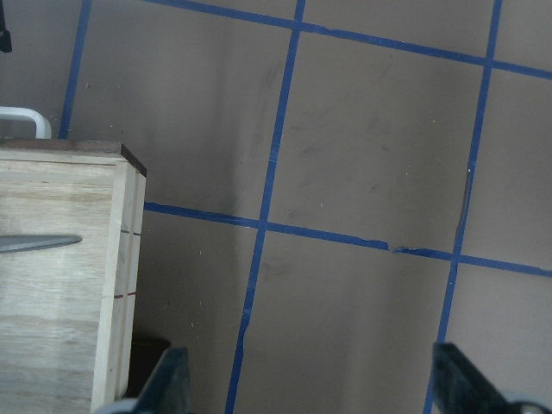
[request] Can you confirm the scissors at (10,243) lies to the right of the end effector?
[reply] no
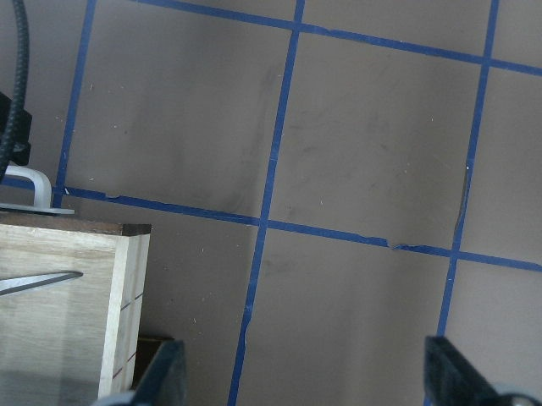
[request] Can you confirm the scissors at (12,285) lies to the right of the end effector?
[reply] no
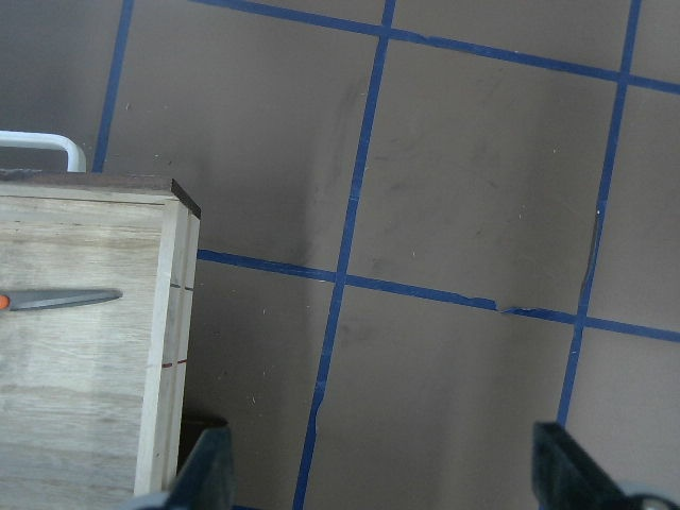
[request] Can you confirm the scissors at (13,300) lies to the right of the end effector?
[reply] no
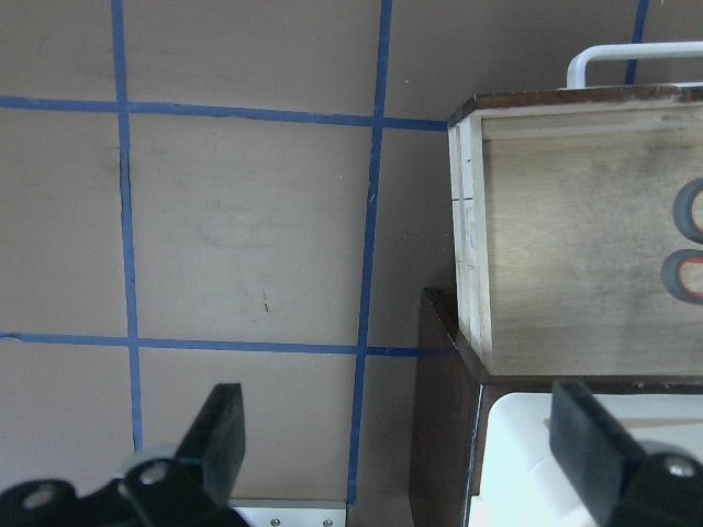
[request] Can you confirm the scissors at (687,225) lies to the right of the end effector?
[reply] yes
